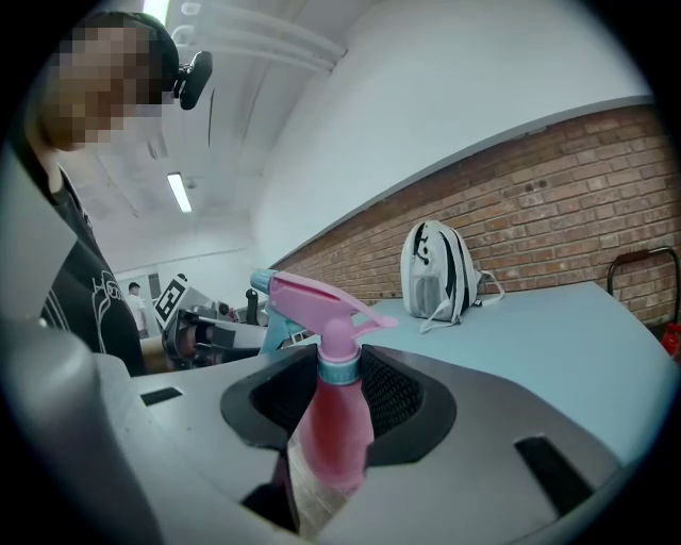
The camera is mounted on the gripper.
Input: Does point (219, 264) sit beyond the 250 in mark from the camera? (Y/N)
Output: N
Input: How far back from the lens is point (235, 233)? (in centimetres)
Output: About 351.2 cm.
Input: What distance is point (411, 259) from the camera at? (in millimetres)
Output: 626 mm from the camera.
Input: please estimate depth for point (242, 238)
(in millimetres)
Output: I'd estimate 3592 mm.
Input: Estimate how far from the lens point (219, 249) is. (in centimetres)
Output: Close to 326.4 cm.
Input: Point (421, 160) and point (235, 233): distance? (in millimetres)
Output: About 4170 mm.
